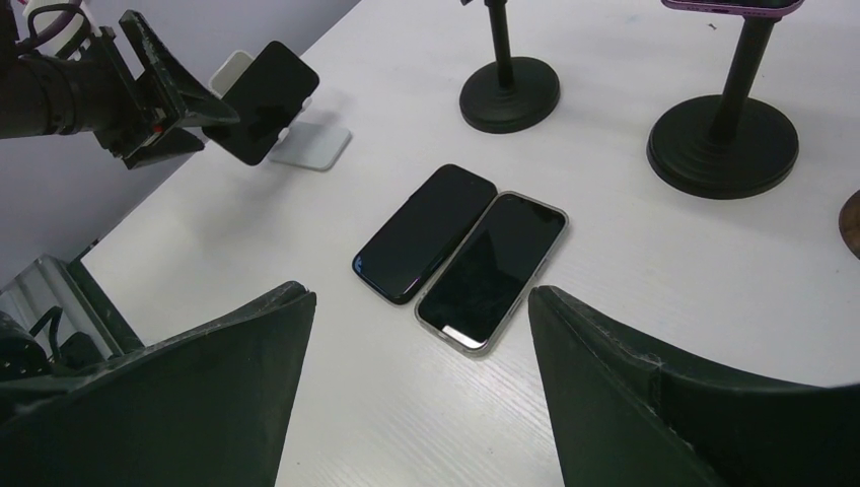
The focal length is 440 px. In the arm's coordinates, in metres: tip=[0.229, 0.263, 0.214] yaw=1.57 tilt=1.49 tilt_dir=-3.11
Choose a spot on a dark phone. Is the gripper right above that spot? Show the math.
Dark phone: pixel (270, 91)
Where the gripper would land: (508, 427)
Offset right in the picture ~ -0.221 m
Offset up in the picture ~ 0.354 m
Picture right, in the arm's axes = (cos(yaw), sin(yaw)) = (cos(1.57), sin(1.57)) = (0.001, 1.000)
Picture up, in the arm's axes = (-sin(yaw), cos(yaw)) = (-1.000, 0.001)
Move = offset right * picture right + offset up * picture up = -0.221 * (0.001, 1.000) + 0.354 * (-1.000, 0.001) = (-0.354, -0.221) m
New position = tip + move = (0.229, 0.263) + (-0.354, -0.221) = (-0.125, 0.042) m
Distance to move = sqrt((-0.354)**2 + (-0.221)**2) = 0.417 m
Lined up (within 0.02 m)? 0.417 >= 0.02, so no
